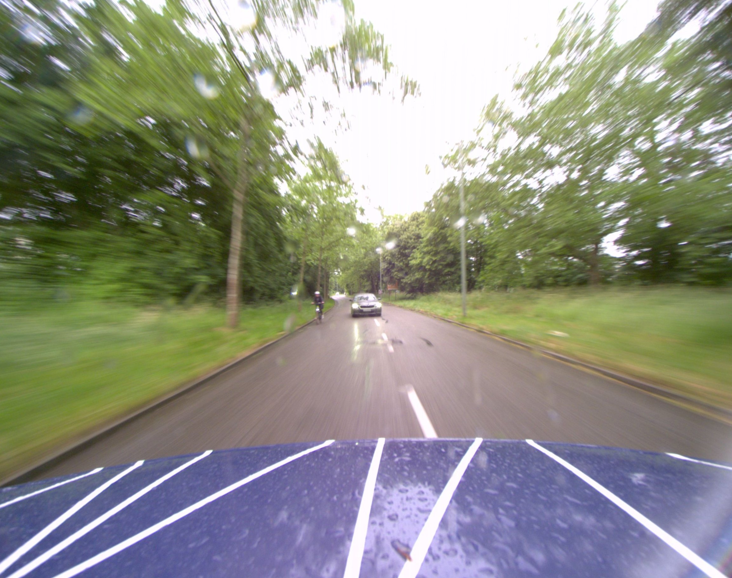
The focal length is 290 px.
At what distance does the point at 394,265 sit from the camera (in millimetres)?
40044

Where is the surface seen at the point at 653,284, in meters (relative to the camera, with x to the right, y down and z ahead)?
(23.38, -0.37, 22.01)

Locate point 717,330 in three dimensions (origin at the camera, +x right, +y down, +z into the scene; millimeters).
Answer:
(7348, 863, 5573)

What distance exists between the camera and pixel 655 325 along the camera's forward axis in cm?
751

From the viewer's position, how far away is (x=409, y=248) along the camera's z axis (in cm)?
3830

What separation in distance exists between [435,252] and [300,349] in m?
24.8

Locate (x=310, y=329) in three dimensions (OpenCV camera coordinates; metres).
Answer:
(-2.61, 1.97, 14.03)

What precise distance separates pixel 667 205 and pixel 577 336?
10735 millimetres

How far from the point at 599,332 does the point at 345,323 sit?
426 inches

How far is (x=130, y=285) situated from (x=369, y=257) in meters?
44.2

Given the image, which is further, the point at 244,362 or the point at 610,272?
the point at 610,272

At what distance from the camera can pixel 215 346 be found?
27.1 ft

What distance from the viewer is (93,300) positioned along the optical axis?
9873 millimetres

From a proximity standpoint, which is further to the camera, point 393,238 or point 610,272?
point 393,238

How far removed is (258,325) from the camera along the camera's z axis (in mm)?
13086

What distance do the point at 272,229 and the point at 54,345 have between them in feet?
53.9

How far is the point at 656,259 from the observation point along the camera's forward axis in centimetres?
2272

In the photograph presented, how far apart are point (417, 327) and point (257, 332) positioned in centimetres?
677

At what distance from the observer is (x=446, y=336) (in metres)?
10.4

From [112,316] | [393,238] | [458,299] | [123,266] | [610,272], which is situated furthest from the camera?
[393,238]

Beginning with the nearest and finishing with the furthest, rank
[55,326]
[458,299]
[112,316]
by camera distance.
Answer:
[55,326], [112,316], [458,299]

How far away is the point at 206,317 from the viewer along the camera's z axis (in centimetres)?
1070

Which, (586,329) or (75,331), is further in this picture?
(586,329)
